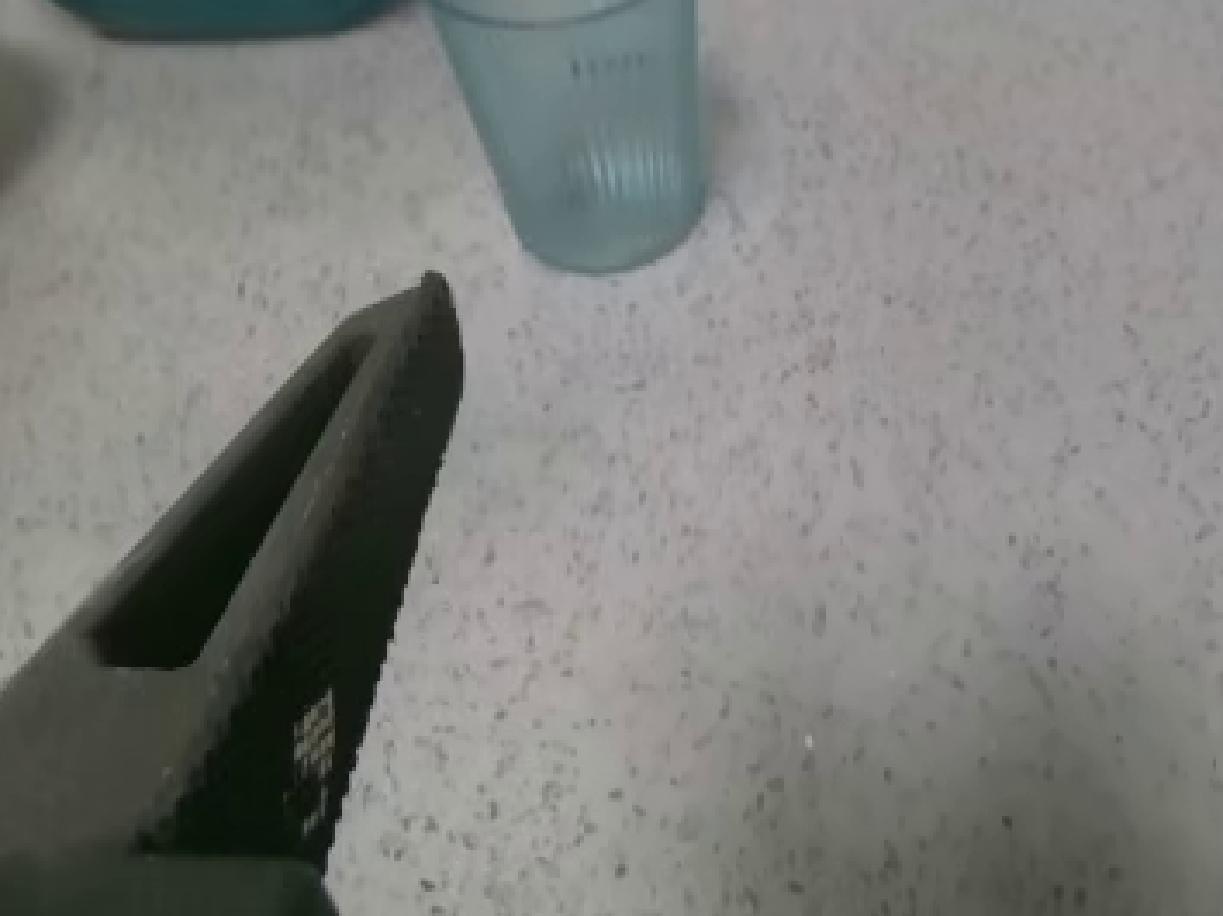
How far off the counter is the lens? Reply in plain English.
It's 28.7 centimeters up.
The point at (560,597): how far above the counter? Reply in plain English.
It's 0.0 centimeters up.
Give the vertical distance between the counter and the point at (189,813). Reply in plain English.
It's 21.9 centimeters up.
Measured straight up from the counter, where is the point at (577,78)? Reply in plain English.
Its height is 8.5 centimeters.
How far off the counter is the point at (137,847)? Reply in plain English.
Its height is 22.1 centimeters.
